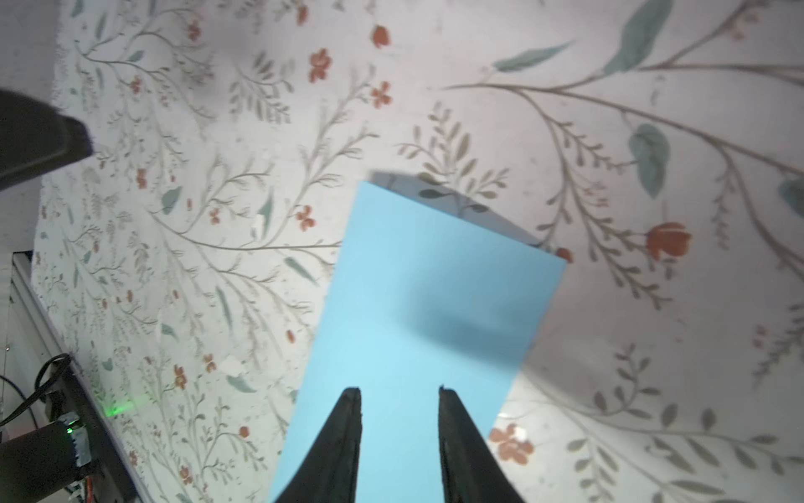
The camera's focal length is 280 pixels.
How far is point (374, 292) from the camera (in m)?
0.143
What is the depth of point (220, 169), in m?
0.197
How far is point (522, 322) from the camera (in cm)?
11.5
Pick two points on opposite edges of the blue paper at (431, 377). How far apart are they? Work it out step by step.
True size ≈ 10.1 cm
Edges: (315, 340), (503, 401)
Size in the image = sqrt((503 - 315)^2 + (401 - 340)^2) = 198 px
